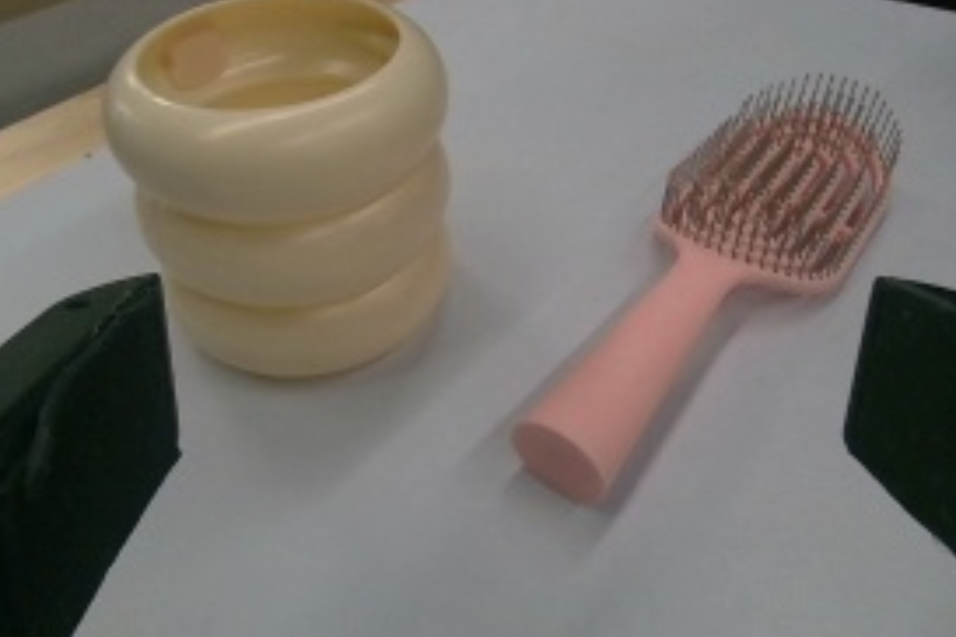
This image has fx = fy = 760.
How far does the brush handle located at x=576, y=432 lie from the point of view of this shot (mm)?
206 mm.
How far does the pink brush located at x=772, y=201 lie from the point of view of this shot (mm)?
293 mm.
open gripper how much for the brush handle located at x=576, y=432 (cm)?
2.6 cm.
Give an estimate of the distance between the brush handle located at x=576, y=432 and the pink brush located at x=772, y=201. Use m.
0.147 m.
